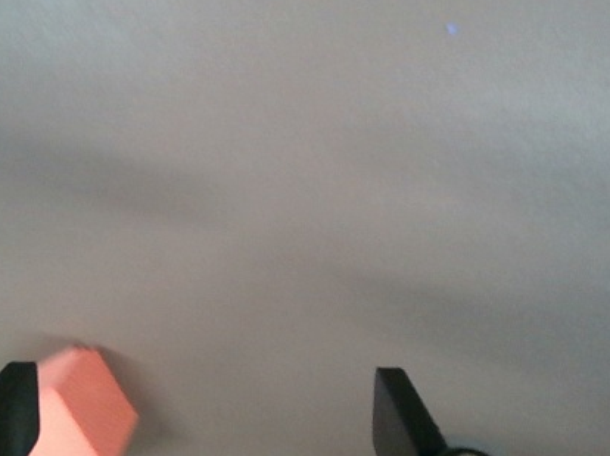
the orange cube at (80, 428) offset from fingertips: 3 inches left; 3 inches down; 5 inches forward
